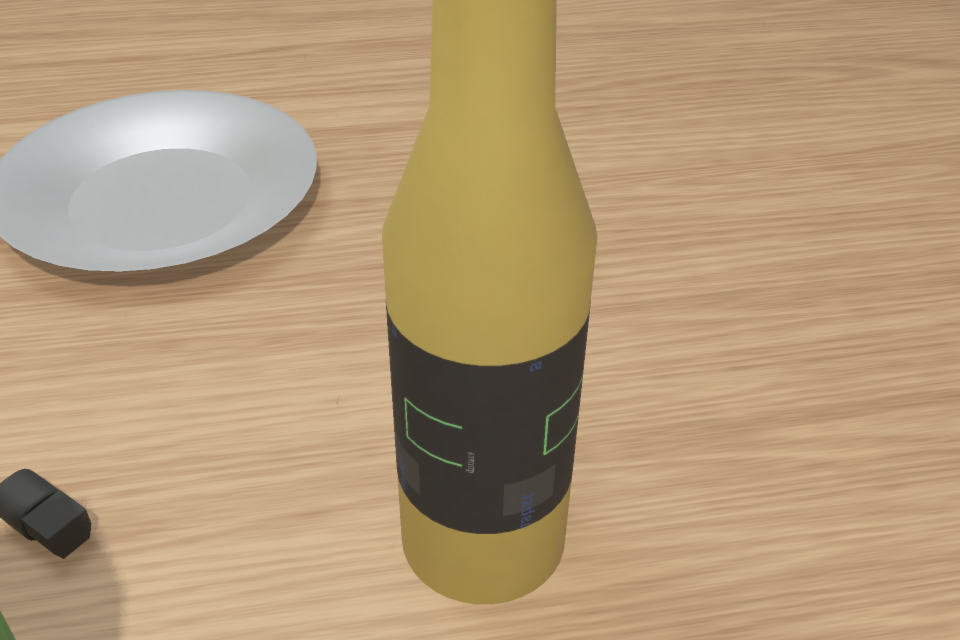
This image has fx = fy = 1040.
<question>what's the real distance the plate at 153,180 to the plug at 43,513
(A) 122 mm (B) 422 mm (C) 66 mm (D) 227 mm</question>
<answer>D</answer>
<question>Give me the range from the camera to pixel 282,334.
(A) 461 mm (B) 666 mm</question>
<answer>A</answer>
<question>Which one is deeper in the image, the plate at 153,180 or the plug at 43,513?
(A) the plate (B) the plug</question>
<answer>A</answer>
<question>is pixel 674,444 behind pixel 516,588 depth-wise
(A) Yes (B) No</question>
<answer>A</answer>
<question>Depth estimate for pixel 406,463, please.
(A) 331 mm (B) 675 mm</question>
<answer>A</answer>
